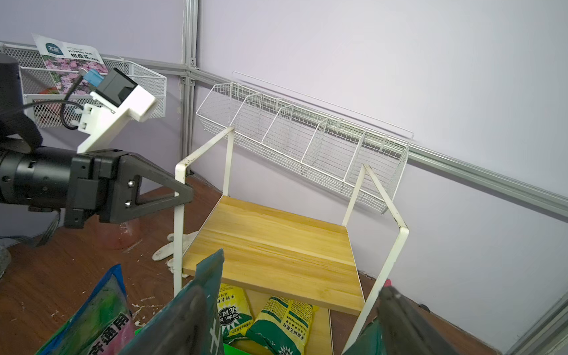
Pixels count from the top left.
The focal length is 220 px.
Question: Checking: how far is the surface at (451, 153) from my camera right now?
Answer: Maybe 50.8 cm.

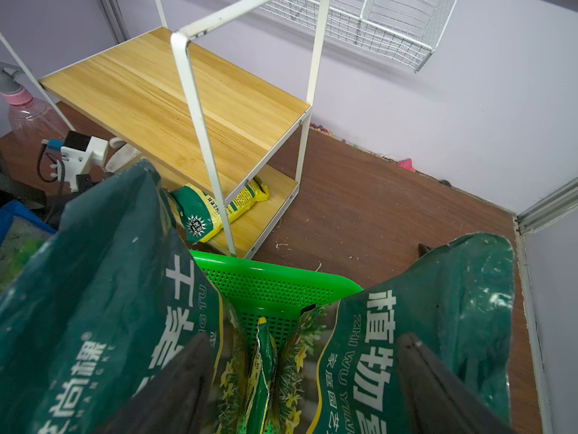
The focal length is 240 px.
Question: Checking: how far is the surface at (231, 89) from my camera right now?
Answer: Maybe 35.6 cm.

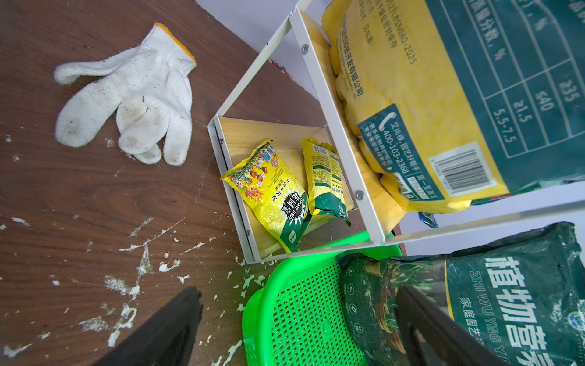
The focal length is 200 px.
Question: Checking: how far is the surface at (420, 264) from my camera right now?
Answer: Maybe 32.2 cm.

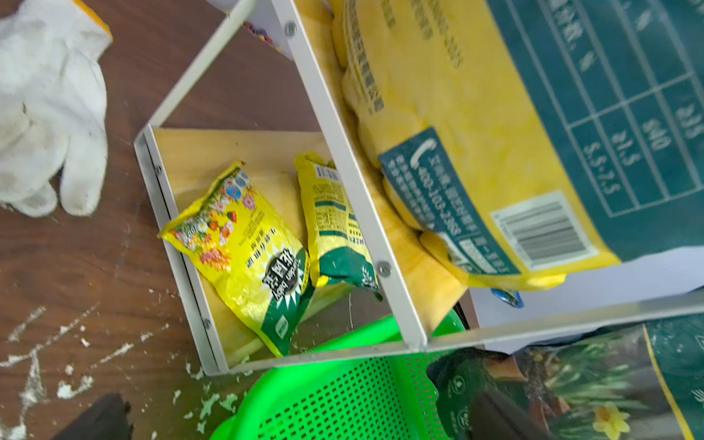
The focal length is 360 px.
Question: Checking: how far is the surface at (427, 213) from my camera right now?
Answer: Maybe 17.2 cm.

